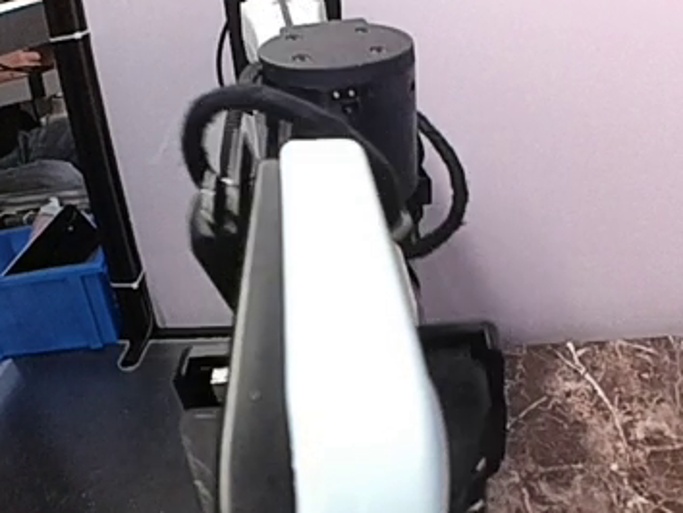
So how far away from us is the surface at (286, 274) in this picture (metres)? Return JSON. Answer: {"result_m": 0.073}
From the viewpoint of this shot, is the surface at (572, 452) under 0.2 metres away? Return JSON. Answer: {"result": false}
